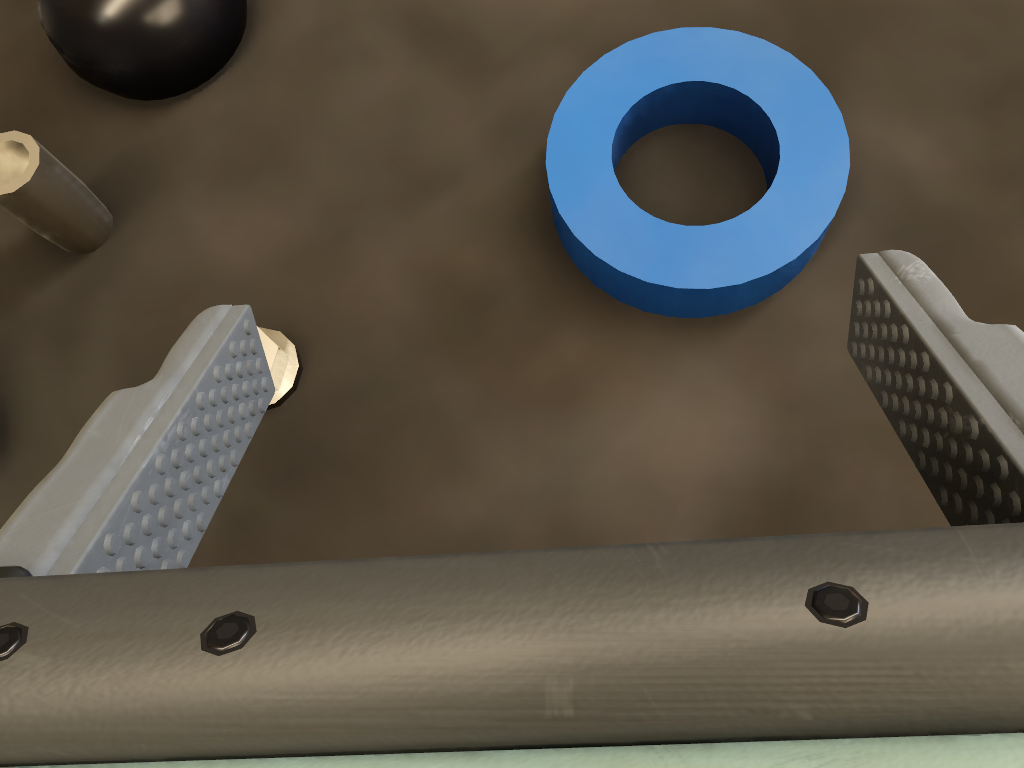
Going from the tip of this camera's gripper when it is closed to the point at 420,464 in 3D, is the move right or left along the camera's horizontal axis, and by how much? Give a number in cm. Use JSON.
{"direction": "left", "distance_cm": 2.9}

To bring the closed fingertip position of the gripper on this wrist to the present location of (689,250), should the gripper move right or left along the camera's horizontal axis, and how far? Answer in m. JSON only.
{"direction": "right", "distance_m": 0.034}

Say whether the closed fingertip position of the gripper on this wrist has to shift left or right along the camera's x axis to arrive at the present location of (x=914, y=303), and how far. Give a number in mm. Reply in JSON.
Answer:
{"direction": "right", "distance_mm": 56}

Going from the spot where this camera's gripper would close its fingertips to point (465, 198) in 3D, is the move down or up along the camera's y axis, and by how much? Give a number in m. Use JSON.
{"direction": "up", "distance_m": 0.039}

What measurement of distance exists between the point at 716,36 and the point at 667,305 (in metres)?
0.07

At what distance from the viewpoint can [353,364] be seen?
22.0 centimetres

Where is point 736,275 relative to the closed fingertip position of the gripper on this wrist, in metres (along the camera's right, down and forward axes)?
(0.044, -0.014, 0.034)

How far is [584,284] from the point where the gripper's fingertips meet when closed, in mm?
59

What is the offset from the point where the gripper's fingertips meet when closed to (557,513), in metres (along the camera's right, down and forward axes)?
(0.004, 0.042, 0.040)

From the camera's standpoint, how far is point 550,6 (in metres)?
0.25

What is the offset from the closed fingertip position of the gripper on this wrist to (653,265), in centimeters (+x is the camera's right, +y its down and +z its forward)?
(2.6, -1.6, 3.7)

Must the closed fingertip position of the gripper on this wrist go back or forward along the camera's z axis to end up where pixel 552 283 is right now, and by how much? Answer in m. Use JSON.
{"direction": "forward", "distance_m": 0.058}

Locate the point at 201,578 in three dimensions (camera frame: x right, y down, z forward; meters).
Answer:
(-0.029, 0.018, 0.080)

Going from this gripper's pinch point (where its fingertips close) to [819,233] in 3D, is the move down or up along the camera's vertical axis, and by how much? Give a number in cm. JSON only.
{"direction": "up", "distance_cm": 2.4}

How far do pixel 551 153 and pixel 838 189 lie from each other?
2.68 inches

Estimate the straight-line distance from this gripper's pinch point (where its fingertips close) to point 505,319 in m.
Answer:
0.06

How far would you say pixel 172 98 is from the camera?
0.824 feet

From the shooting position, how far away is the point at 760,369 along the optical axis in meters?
0.21

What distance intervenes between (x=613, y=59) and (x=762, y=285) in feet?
0.23

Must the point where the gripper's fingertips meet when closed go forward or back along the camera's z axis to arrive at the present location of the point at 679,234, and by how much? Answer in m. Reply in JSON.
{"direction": "forward", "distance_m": 0.038}
